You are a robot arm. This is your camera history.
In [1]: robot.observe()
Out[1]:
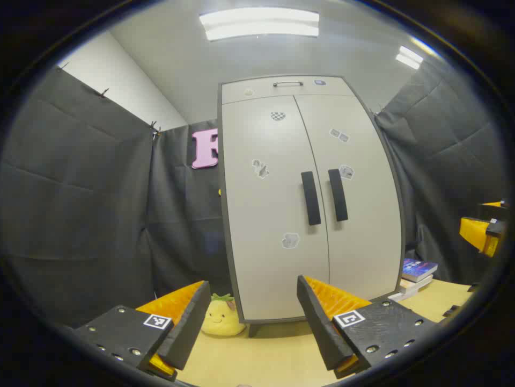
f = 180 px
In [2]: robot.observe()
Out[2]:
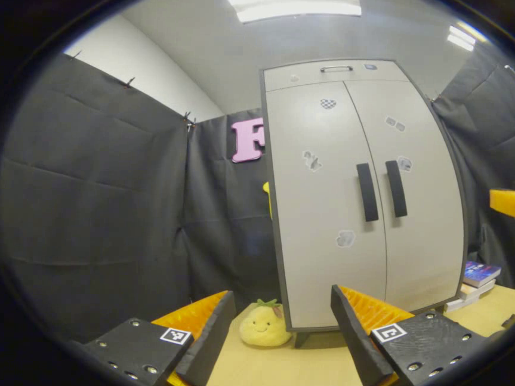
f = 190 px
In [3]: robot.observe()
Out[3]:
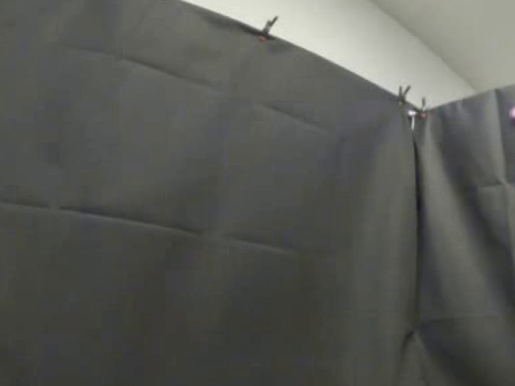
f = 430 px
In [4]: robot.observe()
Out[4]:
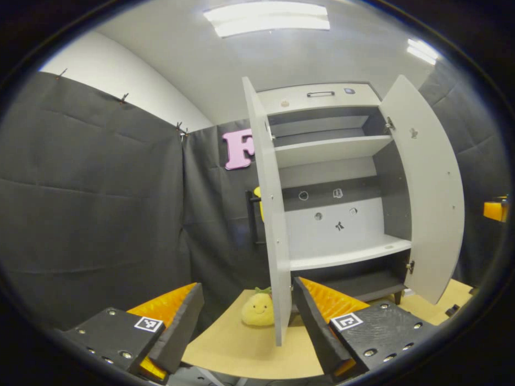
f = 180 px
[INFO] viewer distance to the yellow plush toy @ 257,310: 520 mm.
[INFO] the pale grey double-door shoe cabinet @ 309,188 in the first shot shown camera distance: 431 mm.
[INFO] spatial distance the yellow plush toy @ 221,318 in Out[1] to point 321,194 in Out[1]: 616 mm.
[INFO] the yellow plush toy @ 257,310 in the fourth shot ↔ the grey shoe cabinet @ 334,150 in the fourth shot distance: 772 mm.
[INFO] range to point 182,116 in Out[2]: 1343 mm.
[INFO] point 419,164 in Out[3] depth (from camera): 1396 mm.
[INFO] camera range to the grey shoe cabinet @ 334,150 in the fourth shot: 648 mm.
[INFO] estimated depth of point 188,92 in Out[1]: 1991 mm.
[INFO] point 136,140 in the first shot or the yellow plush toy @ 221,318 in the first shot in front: The yellow plush toy @ 221,318 in the first shot.
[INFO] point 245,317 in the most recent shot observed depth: 522 mm.
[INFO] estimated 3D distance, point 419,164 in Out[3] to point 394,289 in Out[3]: 529 mm.
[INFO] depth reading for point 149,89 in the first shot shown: 1505 mm.
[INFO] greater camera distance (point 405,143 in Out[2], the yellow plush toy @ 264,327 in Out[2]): The yellow plush toy @ 264,327 in Out[2].
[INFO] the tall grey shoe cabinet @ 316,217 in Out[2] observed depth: 462 mm.
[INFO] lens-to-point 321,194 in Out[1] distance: 453 mm.
